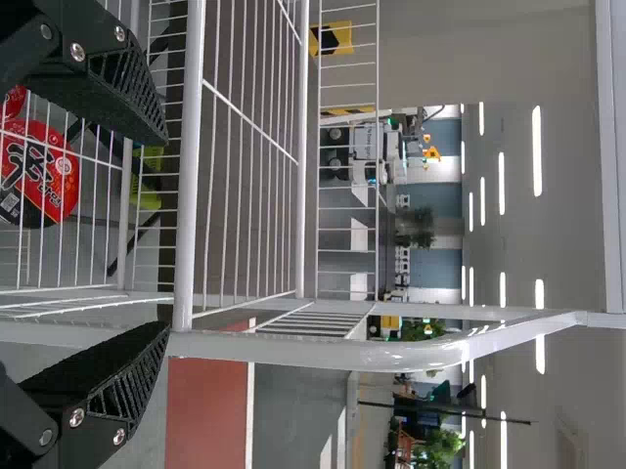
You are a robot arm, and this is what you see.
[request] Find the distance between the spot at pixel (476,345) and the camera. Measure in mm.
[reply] 244 millimeters
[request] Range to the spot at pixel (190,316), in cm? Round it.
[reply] 25 centimeters
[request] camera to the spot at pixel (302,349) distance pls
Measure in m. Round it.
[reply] 0.22 meters
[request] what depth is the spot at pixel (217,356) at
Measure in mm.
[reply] 234 millimeters
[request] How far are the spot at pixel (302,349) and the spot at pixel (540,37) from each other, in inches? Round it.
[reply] 71 inches
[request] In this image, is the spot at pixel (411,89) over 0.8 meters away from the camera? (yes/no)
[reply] yes
